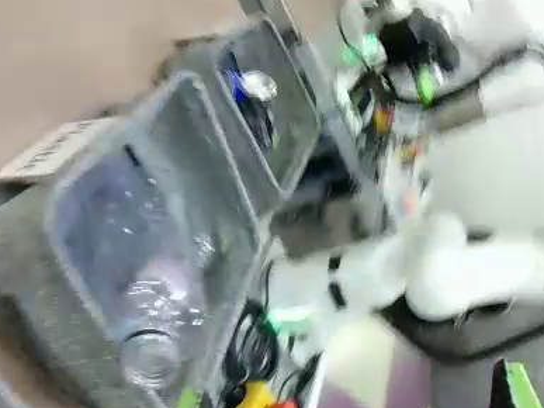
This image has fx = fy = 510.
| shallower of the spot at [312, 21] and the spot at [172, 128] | the spot at [172, 128] |
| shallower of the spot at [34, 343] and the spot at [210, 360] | the spot at [34, 343] |
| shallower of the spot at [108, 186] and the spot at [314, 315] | the spot at [108, 186] |
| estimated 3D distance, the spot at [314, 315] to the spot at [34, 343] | 676 mm |
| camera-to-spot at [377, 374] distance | 1153 mm |
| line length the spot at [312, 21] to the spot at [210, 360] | 1810 mm |
